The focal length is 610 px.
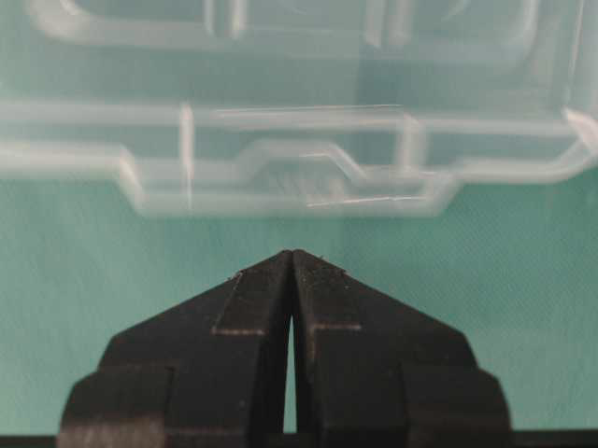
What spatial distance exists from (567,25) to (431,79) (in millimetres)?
44

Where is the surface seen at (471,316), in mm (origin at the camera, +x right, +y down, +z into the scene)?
(59, 28, 202)

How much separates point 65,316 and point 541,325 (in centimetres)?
15.7

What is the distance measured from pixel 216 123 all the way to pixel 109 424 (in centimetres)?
12.5

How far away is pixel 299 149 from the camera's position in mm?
185

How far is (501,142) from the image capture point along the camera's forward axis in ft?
0.617

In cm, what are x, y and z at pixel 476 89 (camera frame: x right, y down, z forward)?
(5.5, -4.3, 18.4)

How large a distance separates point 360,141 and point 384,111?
11 mm

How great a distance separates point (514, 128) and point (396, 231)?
4.8cm

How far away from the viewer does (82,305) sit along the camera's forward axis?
0.637ft

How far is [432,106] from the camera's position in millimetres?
184

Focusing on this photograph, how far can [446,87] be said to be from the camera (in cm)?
18.3

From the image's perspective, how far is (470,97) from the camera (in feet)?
0.605

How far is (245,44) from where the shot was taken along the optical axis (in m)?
0.177

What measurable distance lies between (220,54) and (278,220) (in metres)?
0.053

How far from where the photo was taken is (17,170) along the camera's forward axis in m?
0.183

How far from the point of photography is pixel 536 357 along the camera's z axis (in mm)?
207

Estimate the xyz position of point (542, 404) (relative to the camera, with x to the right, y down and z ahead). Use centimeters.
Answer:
(8.6, 6.0, 21.2)
